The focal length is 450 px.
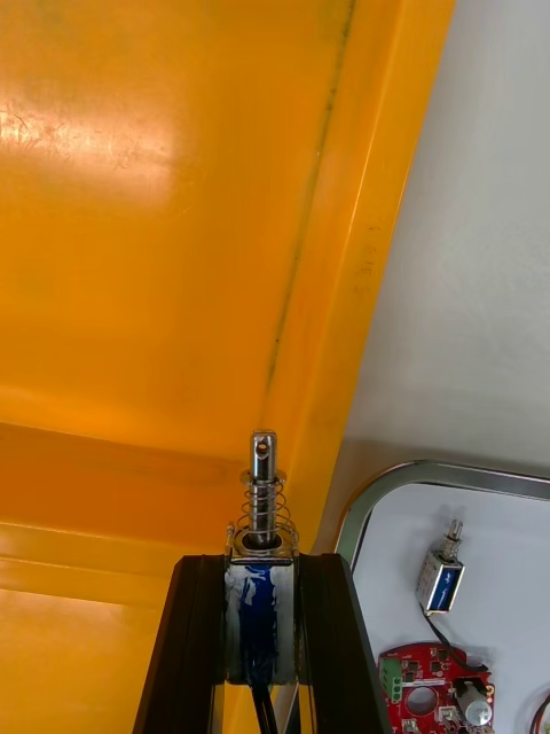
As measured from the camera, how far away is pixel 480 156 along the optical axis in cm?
20.5

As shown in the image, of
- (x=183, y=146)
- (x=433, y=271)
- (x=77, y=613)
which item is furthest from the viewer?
(x=77, y=613)

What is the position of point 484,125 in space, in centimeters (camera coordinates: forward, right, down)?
(20.2, 10.0, -10.4)

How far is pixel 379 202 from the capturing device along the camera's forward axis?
0.14 m

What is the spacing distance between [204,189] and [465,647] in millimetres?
303

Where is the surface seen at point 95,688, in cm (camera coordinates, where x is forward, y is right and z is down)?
(26.4, -10.0, 19.7)

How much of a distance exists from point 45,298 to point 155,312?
0.05 metres

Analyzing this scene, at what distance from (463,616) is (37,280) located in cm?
30.0

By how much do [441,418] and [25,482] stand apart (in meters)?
0.20

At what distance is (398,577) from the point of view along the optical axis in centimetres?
25.7

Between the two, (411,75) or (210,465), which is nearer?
(411,75)

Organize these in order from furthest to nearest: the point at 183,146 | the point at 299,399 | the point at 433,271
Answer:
the point at 433,271 > the point at 183,146 > the point at 299,399

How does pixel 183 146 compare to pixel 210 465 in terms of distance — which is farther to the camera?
pixel 210 465

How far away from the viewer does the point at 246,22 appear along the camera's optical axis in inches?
7.28

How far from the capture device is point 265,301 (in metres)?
0.21

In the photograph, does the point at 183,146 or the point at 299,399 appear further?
the point at 183,146

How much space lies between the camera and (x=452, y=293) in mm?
220

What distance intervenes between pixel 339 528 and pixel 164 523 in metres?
0.09

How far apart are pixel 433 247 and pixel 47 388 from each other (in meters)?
0.20

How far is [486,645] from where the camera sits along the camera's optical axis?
274 mm

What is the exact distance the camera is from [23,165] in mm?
193

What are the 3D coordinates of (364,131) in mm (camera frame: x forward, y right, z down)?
(142, 32, -71)

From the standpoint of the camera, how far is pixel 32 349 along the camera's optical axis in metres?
0.21
